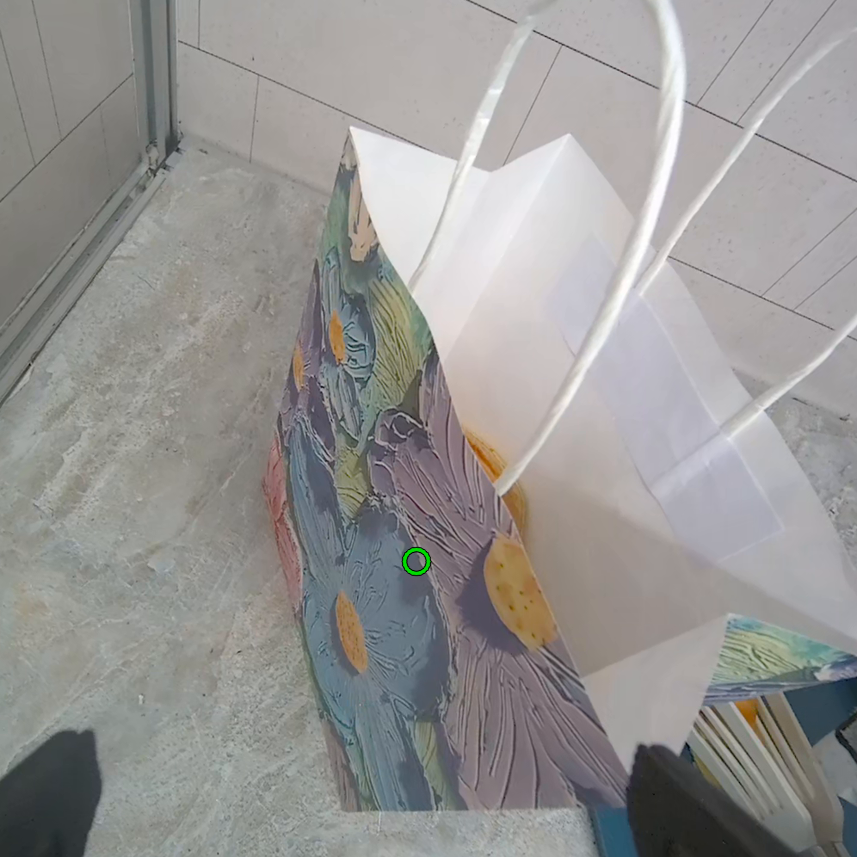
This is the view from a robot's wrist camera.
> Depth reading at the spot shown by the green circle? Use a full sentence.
The distance from the camera to the spot shown by the green circle is 199 millimeters.
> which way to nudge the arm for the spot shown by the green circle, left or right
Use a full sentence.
The side of the gripper that the spot shown by the green circle is on is the right.
